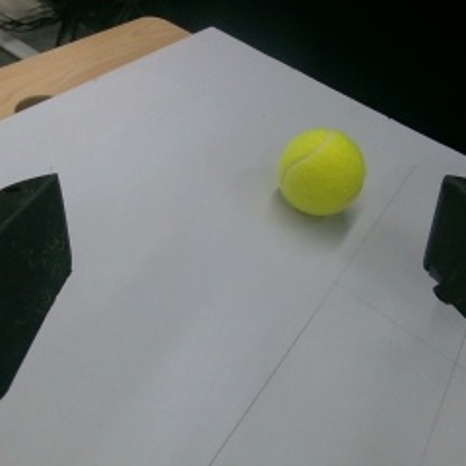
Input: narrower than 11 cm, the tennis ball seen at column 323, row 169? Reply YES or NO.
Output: YES
